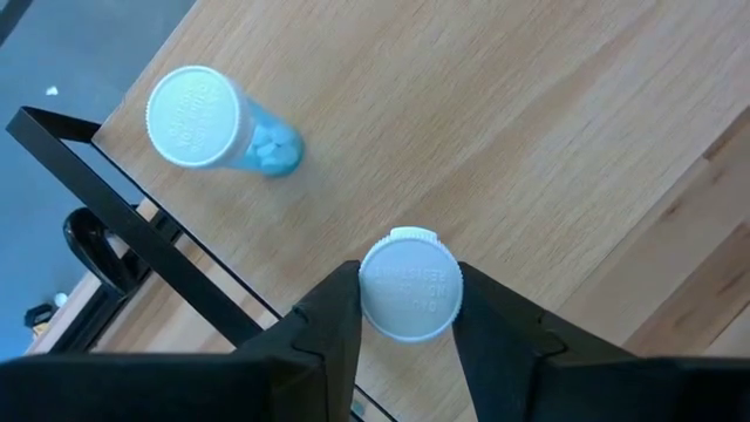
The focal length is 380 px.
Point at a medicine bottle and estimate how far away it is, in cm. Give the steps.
Location: (409, 285)
Edges: (376, 244), (443, 330)
Size in the image = √((443 - 376)² + (330 - 244)²) = 109 px
Actual size ≈ 2.7 cm
Depth = focal length × actual size / size in the image = 380 × 2.7 / 109 = 9.4 cm
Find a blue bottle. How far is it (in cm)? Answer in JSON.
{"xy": [217, 121], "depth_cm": 9.5}
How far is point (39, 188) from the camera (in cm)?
104.9
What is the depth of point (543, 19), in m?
0.14
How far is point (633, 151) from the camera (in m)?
0.14
